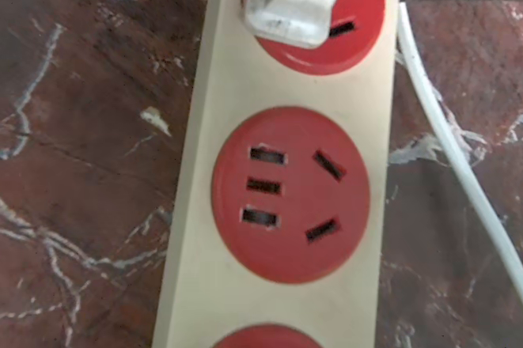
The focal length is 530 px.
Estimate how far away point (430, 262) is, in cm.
16.6
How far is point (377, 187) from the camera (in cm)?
12.8
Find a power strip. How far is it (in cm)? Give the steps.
Pixel: (221, 299)
Edge pixels: (182, 166), (384, 198)
Size in pixels = √((384 - 182)² + (198 - 166)²) = 205 px
Actual size ≈ 4.9 cm
Depth = focal length · actual size / size in pixels = 530 · 4.9 / 205 = 12.7 cm
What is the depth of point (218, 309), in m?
0.115
